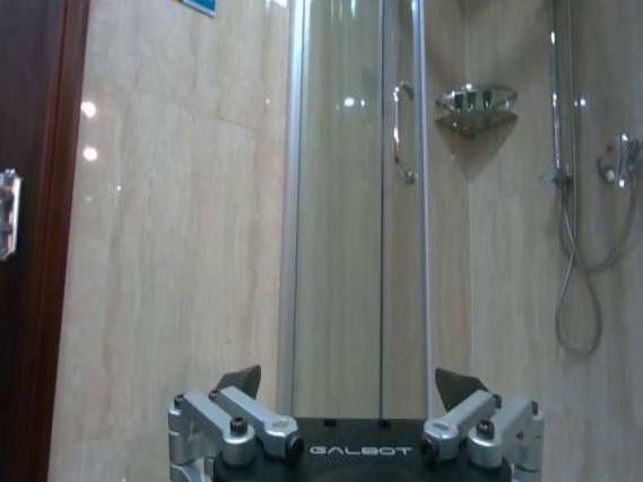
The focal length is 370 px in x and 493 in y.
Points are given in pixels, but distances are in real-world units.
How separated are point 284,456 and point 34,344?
81.0 cm

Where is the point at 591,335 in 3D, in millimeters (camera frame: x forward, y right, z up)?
(1098, 828, -218)

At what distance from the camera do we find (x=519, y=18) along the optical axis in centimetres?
141.2

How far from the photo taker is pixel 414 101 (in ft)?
2.398

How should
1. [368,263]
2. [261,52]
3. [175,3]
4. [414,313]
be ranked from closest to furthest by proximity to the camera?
[414,313]
[368,263]
[175,3]
[261,52]

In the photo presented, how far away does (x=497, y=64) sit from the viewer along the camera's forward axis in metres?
1.470

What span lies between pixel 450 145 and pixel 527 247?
42.3 centimetres

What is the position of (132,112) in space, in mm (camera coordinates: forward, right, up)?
(870, -437, 224)

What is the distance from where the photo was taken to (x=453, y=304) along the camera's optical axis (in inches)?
55.37

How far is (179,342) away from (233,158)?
0.377 metres

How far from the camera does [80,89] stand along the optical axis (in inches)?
31.71

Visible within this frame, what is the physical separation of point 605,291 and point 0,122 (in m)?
1.602

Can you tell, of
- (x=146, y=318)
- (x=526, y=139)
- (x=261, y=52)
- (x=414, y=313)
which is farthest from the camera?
(x=526, y=139)

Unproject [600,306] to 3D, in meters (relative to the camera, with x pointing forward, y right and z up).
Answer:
(1.089, 0.847, -0.149)

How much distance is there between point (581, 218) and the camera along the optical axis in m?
1.161

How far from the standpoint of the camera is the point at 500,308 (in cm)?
135.2

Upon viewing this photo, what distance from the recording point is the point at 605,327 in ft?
3.515

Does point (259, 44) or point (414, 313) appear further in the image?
point (259, 44)

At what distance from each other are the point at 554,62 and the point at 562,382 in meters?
0.812

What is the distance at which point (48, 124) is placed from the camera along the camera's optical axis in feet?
2.543

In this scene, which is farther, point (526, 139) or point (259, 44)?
point (526, 139)

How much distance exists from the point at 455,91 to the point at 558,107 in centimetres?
36.4

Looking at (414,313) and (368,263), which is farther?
(368,263)
